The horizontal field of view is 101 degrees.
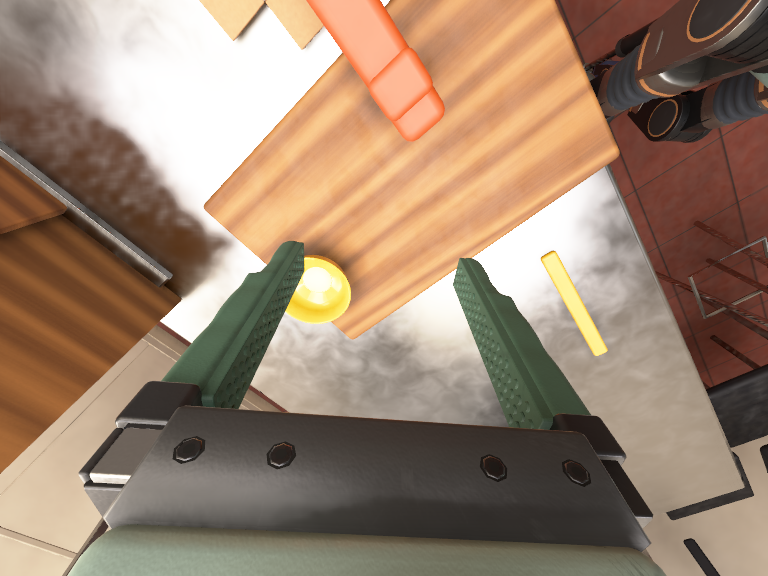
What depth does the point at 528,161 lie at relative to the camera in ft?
1.464

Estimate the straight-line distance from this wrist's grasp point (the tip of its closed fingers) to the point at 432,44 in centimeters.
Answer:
35.7

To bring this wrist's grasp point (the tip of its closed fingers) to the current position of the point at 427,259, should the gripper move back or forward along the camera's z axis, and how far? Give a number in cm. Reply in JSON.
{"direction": "forward", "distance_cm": 35.3}

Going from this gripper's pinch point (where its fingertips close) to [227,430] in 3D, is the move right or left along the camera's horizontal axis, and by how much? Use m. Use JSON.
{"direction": "left", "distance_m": 0.026}

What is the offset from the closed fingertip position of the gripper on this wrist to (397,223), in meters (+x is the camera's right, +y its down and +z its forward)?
(0.023, -0.088, 0.322)

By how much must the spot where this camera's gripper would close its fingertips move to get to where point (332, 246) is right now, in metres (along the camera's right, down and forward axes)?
(-0.082, -0.054, 0.341)

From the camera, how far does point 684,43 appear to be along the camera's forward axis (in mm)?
518

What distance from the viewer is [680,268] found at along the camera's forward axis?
1.569 m

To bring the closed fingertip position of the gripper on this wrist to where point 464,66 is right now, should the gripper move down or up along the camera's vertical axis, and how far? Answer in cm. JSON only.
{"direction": "up", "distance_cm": 26.2}

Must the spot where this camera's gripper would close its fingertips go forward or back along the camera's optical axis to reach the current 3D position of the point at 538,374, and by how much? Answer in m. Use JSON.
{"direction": "back", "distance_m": 0.076}

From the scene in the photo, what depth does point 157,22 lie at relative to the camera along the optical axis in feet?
1.287

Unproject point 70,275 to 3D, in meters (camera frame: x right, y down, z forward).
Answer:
(-0.454, -0.018, 0.457)

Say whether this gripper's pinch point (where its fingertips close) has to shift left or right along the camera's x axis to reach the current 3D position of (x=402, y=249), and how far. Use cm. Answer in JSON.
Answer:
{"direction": "right", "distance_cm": 3.2}

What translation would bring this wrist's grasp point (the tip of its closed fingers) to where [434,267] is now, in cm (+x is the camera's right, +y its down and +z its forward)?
(8.6, -2.2, 36.0)

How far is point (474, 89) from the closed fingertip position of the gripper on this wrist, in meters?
0.357

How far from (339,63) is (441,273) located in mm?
328

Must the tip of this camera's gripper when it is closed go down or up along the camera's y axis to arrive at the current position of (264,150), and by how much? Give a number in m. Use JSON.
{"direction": "up", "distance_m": 0.178}

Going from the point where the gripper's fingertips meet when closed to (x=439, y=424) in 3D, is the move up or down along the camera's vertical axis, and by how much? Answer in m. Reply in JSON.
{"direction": "down", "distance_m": 0.040}

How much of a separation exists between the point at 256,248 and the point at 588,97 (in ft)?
1.690
